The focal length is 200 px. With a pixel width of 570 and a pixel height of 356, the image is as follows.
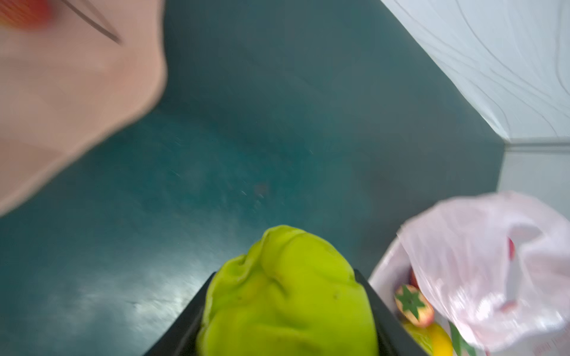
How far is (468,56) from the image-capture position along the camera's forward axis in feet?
1.142

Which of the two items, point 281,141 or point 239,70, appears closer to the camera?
point 239,70

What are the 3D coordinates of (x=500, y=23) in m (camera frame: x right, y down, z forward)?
(0.313, -0.201, 0.285)

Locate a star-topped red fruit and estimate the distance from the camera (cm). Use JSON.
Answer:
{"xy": [412, 305], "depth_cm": 33.7}

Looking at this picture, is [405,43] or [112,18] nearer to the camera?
[112,18]

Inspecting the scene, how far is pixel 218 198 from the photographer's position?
20.5cm

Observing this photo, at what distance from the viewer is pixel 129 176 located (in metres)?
0.169

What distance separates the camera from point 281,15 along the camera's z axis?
0.722 feet

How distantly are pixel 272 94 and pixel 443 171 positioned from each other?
405 mm

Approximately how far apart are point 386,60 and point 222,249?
0.338m

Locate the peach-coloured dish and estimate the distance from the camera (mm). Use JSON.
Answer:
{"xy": [61, 108], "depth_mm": 133}

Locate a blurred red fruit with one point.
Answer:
(21, 12)

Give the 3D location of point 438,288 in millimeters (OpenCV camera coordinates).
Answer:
(160, 110, 205)

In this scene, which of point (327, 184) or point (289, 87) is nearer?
point (289, 87)

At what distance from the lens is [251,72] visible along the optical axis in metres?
0.210

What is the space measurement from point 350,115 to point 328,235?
0.160 meters

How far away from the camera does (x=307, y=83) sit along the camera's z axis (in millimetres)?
243

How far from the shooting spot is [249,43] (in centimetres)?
20.6

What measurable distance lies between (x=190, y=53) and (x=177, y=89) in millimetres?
34

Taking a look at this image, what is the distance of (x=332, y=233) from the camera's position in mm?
283

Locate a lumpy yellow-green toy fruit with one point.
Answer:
(287, 293)
